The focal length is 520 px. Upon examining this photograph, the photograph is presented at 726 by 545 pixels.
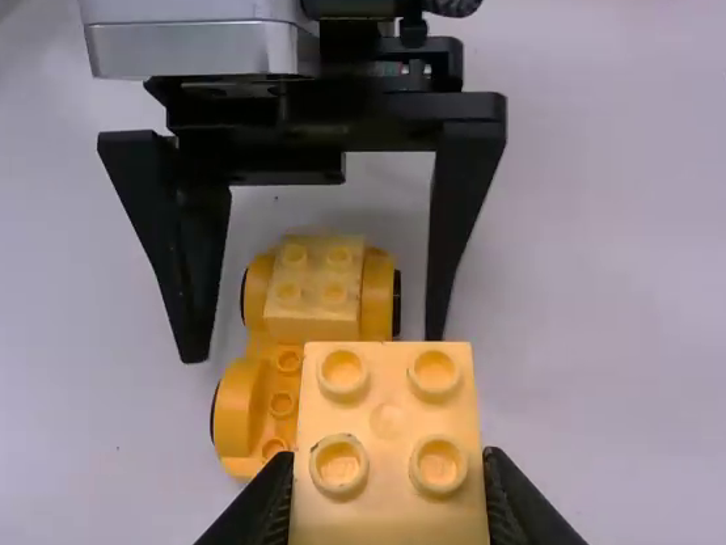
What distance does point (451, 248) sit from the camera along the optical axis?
0.528 ft

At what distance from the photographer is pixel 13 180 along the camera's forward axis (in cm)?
27.6

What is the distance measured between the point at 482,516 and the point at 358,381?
0.030 metres

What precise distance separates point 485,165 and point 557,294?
92 mm

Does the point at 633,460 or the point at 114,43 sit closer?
the point at 114,43

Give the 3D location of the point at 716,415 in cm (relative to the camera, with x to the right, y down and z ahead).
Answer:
(13.3, 5.4, 18.5)

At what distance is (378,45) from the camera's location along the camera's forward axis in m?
0.157

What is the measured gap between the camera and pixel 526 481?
76 mm

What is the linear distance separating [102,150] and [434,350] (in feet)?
0.410

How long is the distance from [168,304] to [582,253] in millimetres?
177

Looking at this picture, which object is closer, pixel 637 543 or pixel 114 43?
pixel 114 43

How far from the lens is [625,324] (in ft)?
0.688

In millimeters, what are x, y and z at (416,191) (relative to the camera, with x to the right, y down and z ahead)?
(27, -40, 259)

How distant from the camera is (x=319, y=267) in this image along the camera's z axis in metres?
0.186

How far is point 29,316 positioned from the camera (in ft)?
0.737

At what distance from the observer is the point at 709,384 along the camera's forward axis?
193 millimetres

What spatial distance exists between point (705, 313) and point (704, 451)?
6.2cm

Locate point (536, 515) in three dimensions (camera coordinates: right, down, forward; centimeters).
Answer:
(2.3, 3.2, 6.5)

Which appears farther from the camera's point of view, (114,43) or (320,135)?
(320,135)

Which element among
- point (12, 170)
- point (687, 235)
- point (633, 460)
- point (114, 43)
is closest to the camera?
point (114, 43)

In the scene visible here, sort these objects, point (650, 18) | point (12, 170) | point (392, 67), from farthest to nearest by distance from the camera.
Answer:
point (650, 18) > point (12, 170) > point (392, 67)

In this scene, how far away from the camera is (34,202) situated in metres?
0.266

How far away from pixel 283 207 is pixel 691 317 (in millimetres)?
191
